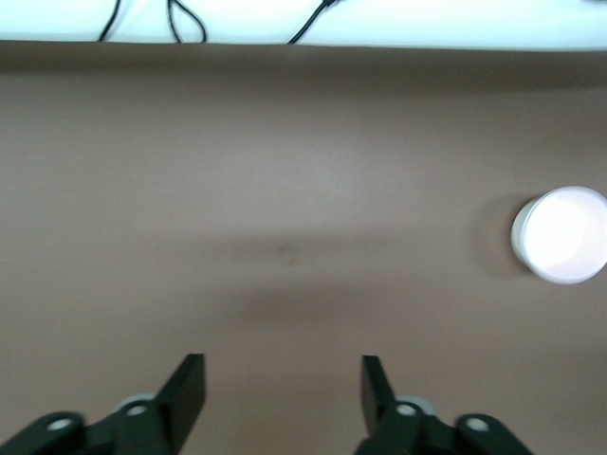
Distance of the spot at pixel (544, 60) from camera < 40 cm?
nope
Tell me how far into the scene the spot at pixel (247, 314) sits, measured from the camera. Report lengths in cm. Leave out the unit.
51.4
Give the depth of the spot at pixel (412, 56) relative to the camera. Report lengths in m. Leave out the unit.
0.488
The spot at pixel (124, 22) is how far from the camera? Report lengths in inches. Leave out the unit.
18.9
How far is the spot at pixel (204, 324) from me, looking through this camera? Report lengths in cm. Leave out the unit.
51.4
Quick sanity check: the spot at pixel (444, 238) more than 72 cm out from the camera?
nope
